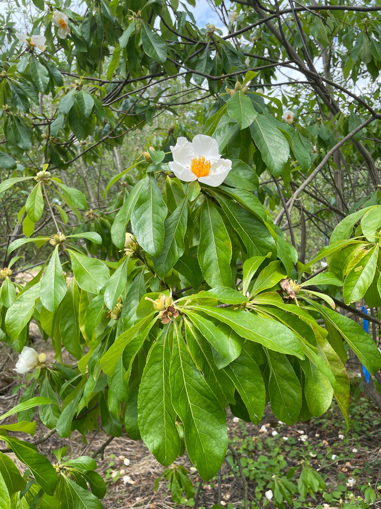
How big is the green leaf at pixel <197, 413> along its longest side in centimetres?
15.2 cm.
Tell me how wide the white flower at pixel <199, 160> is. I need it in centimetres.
8.5 cm.
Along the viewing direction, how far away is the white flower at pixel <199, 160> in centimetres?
59.3 cm.
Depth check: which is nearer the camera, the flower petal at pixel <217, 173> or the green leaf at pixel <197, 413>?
The green leaf.
